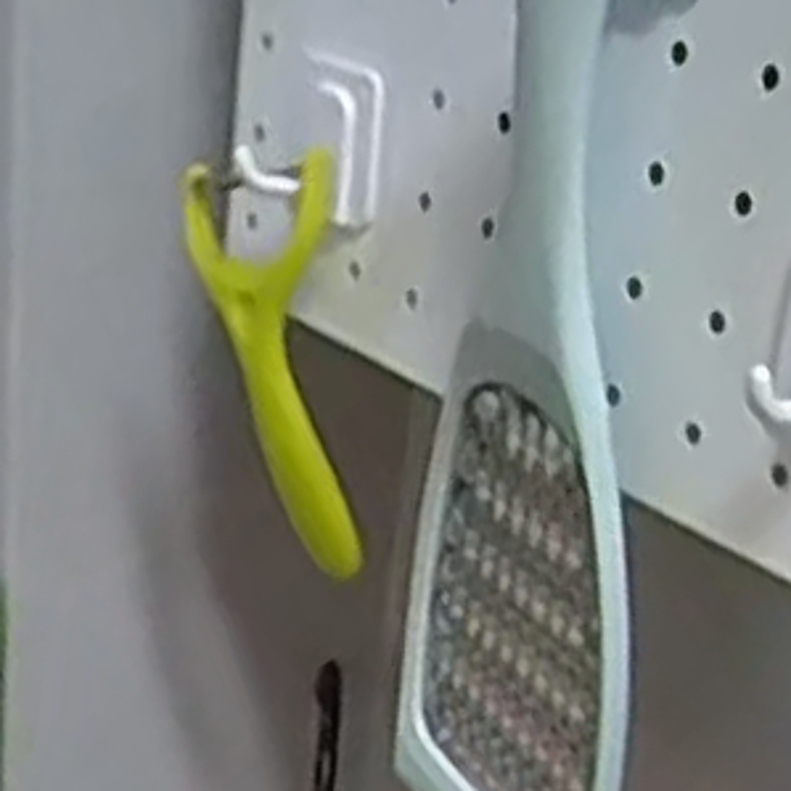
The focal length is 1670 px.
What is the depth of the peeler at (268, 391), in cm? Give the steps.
Endpoints: (308, 150), (340, 581)
Physical size ≈ 14.4 cm
Size in the image = √((340 - 308)² + (581 - 150)²) = 432 px
Depth = focal length · physical size / size in the image = 1670 · 14.4 / 432 = 55.7 cm
